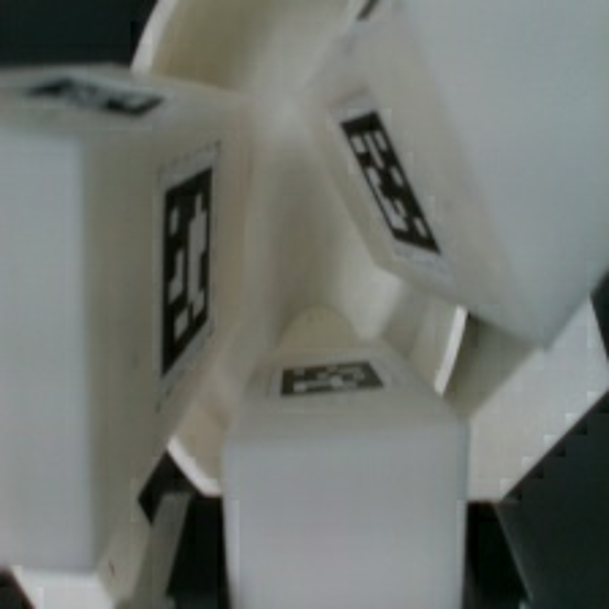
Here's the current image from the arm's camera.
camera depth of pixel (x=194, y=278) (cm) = 9.2
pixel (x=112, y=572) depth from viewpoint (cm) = 14.3
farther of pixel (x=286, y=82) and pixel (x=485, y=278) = pixel (x=286, y=82)
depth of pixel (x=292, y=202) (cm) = 13.7
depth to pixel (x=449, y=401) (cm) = 13.9
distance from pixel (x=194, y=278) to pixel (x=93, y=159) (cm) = 3.9
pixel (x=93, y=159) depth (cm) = 5.4
